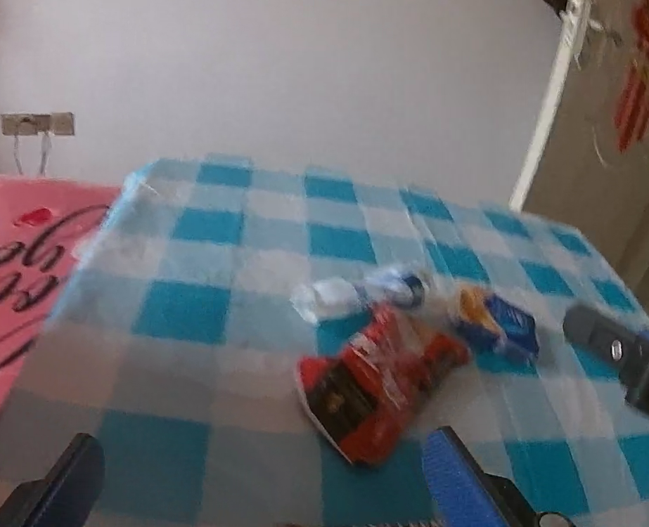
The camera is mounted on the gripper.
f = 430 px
The pink bed seen at (10, 254) appears at a camera distance of 42.8 centimetres.
Between the spot at pixel (162, 343) and the spot at pixel (116, 480), the one that comes first in depth is the spot at pixel (116, 480).
A straight line from the spot at pixel (116, 480) to the pink bed seen at (10, 254) would be 41.1 centimetres long.
